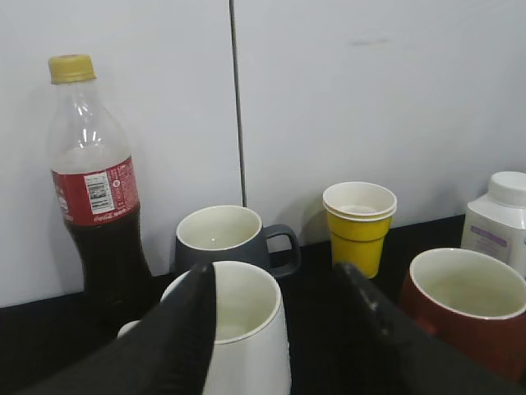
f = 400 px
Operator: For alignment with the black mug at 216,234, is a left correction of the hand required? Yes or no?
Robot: Yes.
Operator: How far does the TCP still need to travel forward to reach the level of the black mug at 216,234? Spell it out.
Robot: Twenty-four centimetres.
